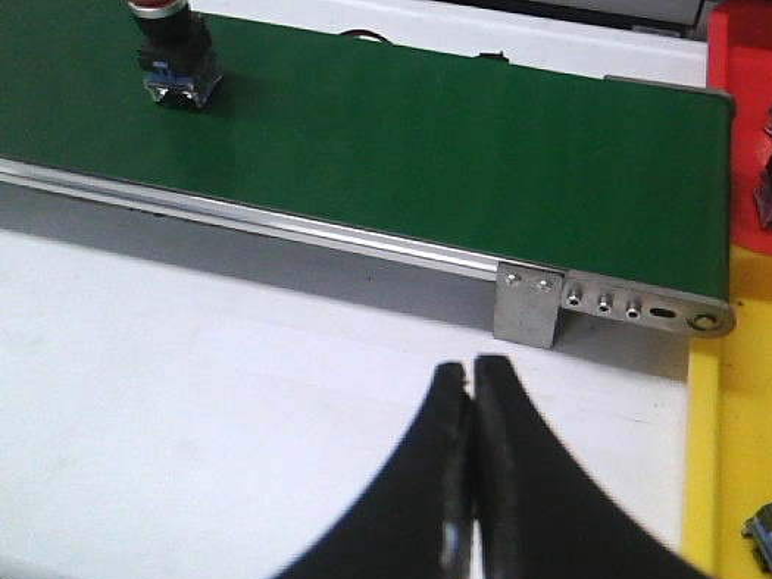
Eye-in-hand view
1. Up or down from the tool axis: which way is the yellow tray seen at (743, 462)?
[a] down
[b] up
[a] down
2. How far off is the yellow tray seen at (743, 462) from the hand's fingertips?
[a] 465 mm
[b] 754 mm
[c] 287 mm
[c] 287 mm
